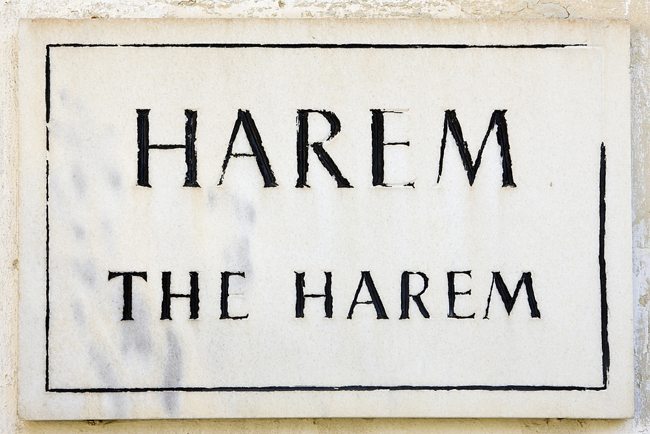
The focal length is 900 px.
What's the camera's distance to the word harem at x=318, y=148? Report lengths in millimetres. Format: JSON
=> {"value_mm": 738}
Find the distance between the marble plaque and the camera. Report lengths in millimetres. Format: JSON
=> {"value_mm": 736}
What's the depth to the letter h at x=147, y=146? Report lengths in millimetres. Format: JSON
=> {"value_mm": 734}
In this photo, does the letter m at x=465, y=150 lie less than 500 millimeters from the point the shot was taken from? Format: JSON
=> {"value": false}
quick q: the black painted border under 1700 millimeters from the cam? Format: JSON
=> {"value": true}
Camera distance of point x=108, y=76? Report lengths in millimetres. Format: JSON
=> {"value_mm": 736}
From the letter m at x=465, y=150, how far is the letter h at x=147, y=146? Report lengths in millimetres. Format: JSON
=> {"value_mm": 260}
